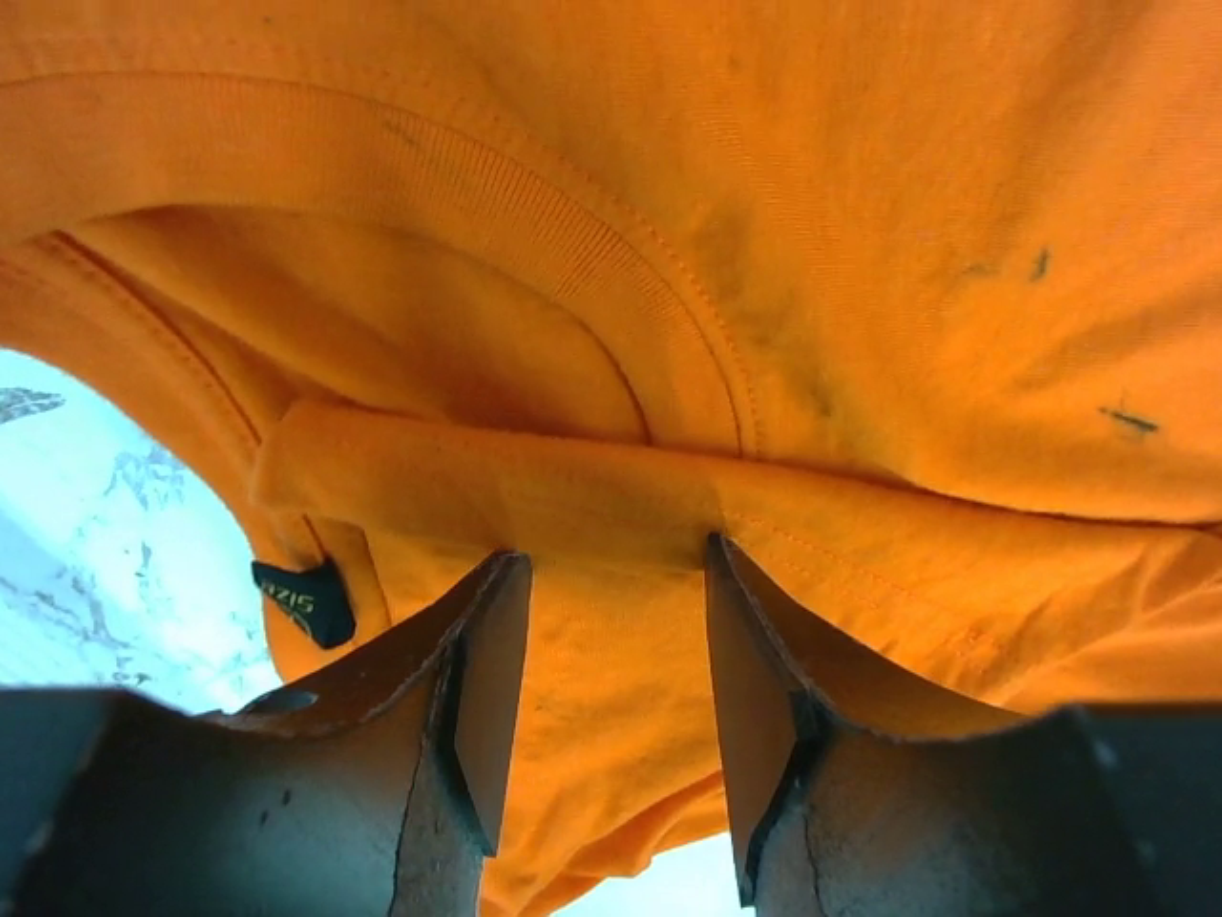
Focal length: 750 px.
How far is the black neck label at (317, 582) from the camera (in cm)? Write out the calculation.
Physical size: about 1.3 cm
Edges: (288, 614), (335, 565)
Size in the image = sqrt((335 - 288)^2 + (614 - 565)^2) = 68 px
Depth = focal length * physical size / size in the image = 750 * 1.3 / 68 = 14.3 cm
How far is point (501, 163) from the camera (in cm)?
10.4
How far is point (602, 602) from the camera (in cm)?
16.0
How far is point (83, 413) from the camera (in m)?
0.13
